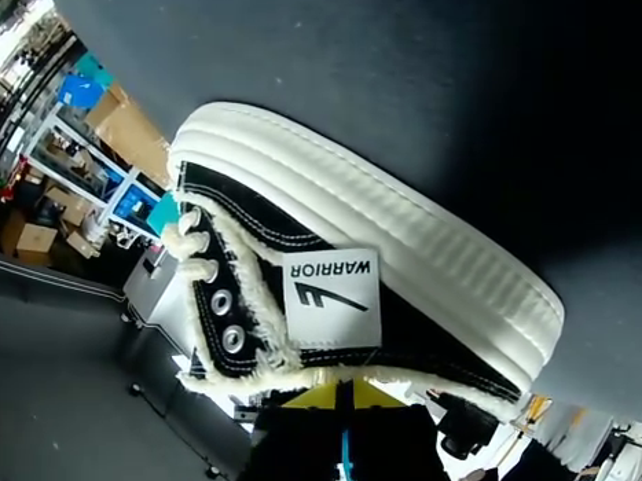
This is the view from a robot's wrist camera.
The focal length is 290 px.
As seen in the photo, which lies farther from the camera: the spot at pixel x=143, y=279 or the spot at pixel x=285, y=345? Comparing how far the spot at pixel x=143, y=279 and the spot at pixel x=285, y=345 are from the camera, the farther is the spot at pixel x=143, y=279.
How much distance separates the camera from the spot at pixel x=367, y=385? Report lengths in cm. Measured from the camera, the spot at pixel x=367, y=385 is 9.4 centimeters away.
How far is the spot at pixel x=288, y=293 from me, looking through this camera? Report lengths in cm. In this image, the depth of the spot at pixel x=288, y=293 is roughly 10.5 centimeters.
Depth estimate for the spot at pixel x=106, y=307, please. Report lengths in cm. The spot at pixel x=106, y=307 appears at a camera distance of 282.1 centimeters.
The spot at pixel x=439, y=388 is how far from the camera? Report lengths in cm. From the lens, the spot at pixel x=439, y=388 is about 8.4 centimeters away.
